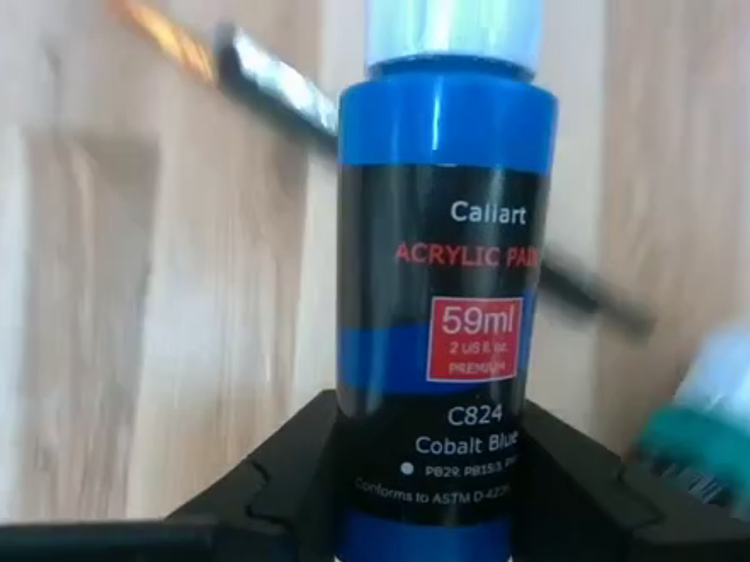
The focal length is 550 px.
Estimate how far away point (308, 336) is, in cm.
15.9
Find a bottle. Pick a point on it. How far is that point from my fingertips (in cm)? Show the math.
Where the fingertips would meet: pixel (430, 408), depth ≈ 11.0 cm
Bottle: pixel (449, 120), depth ≈ 7.4 cm
Forward = object depth - fingertip depth = 7.4 - 11.0 = -3.6 cm
Right of the fingertips ≈ -0.1 cm
Down from the fingertips ≈ -4.5 cm
Distance = √(forward² + right² + down²) = √((-3.6)² + (-0.1)² + (-4.5)²) = 5.8 cm
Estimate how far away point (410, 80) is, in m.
0.075
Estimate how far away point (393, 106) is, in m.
0.076
